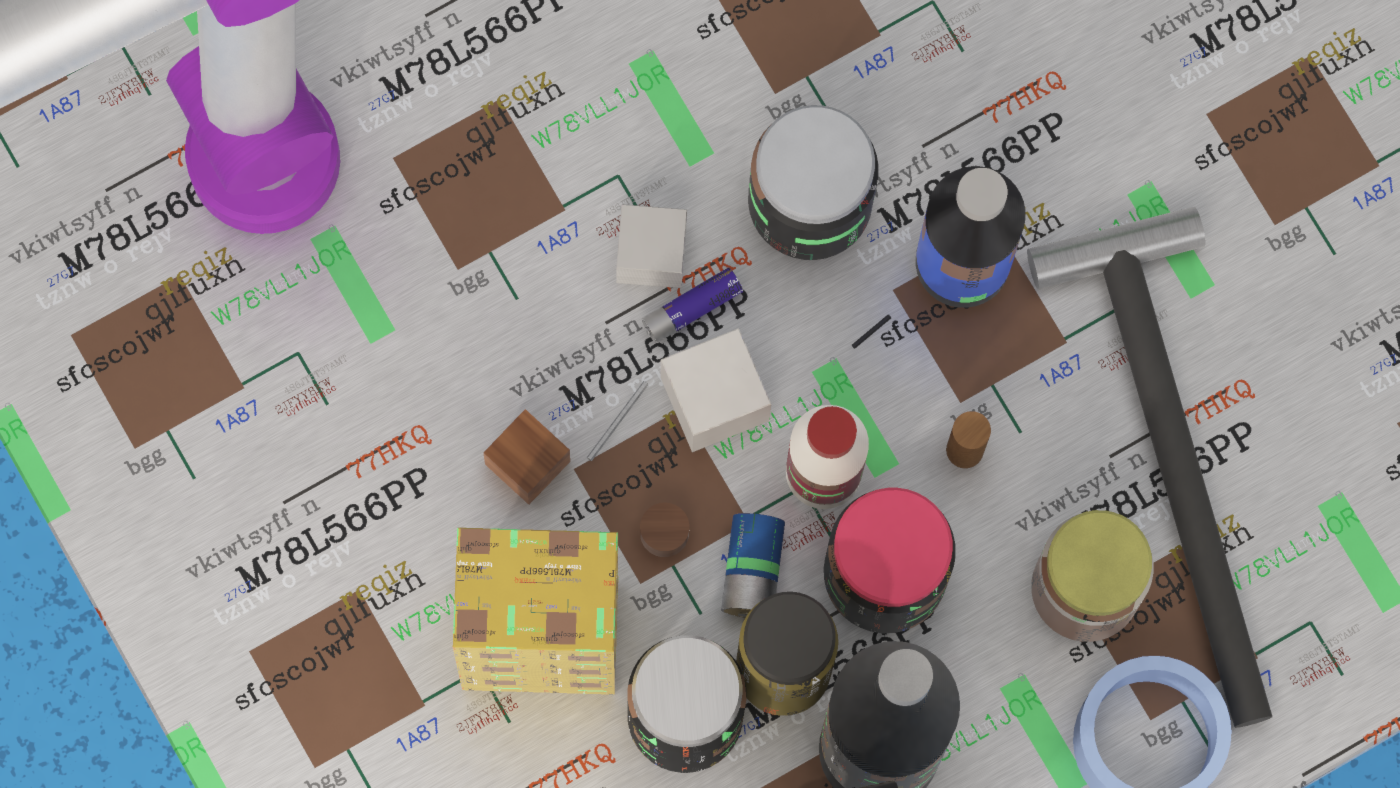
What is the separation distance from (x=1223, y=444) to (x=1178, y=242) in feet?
0.430

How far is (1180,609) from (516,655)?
1.450 feet

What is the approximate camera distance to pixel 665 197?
10.239 feet

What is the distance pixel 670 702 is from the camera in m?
2.937

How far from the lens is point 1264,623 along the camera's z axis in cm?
306.9

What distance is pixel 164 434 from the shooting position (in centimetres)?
308.4

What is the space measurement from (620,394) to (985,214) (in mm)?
292

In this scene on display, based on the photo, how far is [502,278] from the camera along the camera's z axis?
122.37 inches

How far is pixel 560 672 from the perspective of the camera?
2.970 meters

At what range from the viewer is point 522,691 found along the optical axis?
3050 mm

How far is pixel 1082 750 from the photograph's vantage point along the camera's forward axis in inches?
118.32

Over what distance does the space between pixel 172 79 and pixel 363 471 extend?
0.282 m

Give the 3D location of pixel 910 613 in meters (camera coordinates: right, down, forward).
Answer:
(0.129, 0.135, 2.995)

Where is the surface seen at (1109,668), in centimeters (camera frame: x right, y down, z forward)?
(25.7, 17.2, 306.1)
